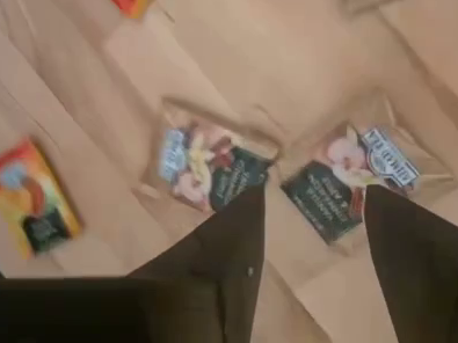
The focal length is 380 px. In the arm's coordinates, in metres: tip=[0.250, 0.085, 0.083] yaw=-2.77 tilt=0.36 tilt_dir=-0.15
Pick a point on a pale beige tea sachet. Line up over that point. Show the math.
Pale beige tea sachet: pixel (354, 179)
Where the gripper would land: (357, 142)
Gap right in the picture ≈ -0.002 m
Gap up in the picture ≈ -0.021 m
Picture right, in the arm's axes = (cos(yaw), sin(yaw)) = (cos(-2.77), sin(-2.77)) = (-0.932, -0.363)
Picture up, in the arm's axes = (-sin(yaw), cos(yaw)) = (0.363, -0.932)
Move = gap right × picture right + gap up × picture up = -0.002 × (-0.932, -0.363) + (-0.021) × (0.363, -0.932) = (-0.006, 0.020) m
Target = tip + move = (0.250, 0.085) + (-0.006, 0.020) = (0.244, 0.105) m
Distance to move = √((-0.006)² + 0.020²) = 0.021 m
Lined up before the move (within 0.02 m)? 0.021 ≥ 0.02, so no
